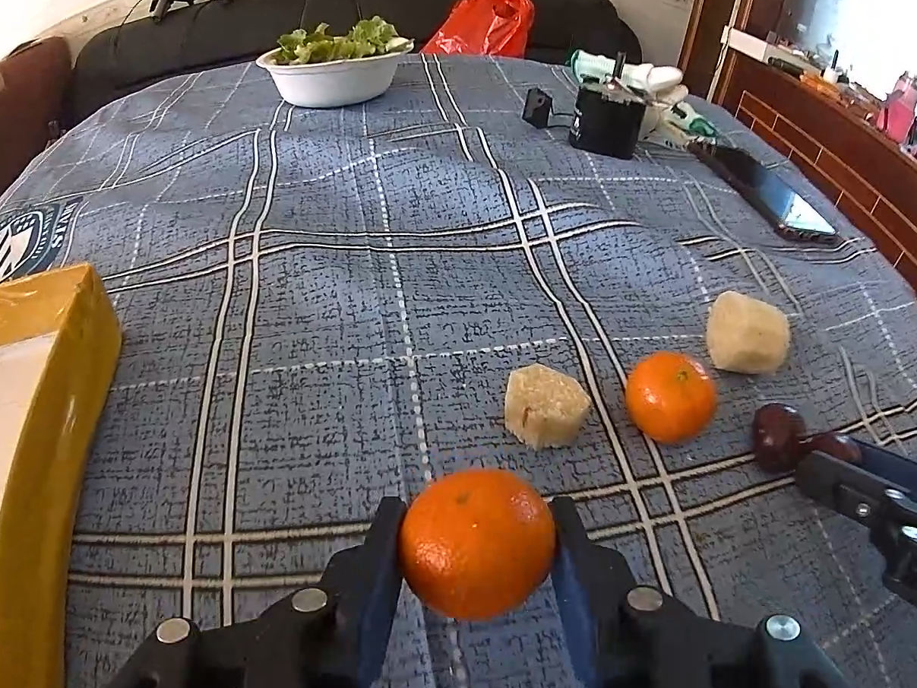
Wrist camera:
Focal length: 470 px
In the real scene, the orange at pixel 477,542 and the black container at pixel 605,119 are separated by 0.34m, point to point.
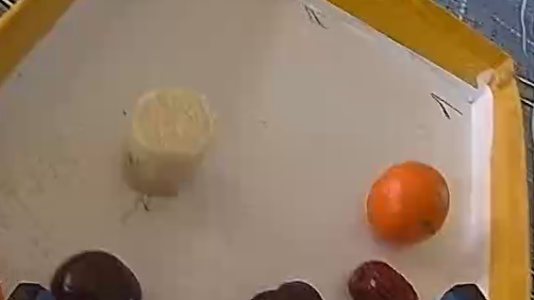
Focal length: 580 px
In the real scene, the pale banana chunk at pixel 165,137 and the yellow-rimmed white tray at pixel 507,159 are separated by 0.18m, point to point.
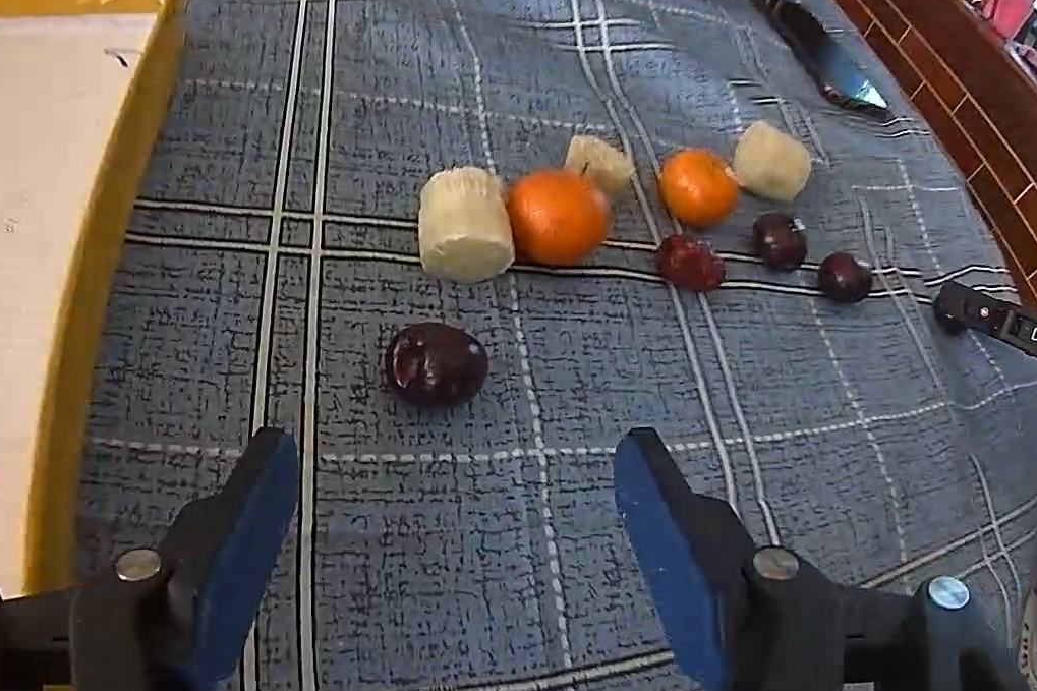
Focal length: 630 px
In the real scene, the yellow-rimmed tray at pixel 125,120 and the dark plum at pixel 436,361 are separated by 0.12m, point to point.
